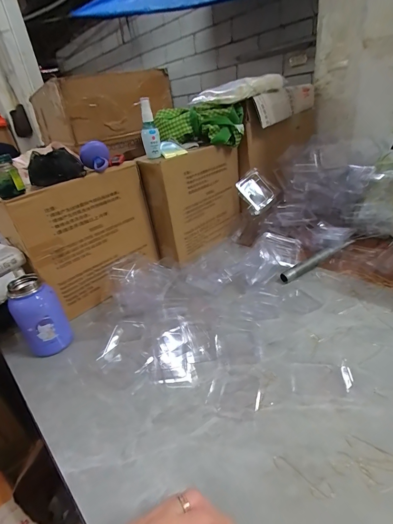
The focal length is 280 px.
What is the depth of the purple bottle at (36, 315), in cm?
50.8
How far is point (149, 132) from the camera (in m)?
0.598
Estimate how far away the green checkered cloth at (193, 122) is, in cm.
70.5
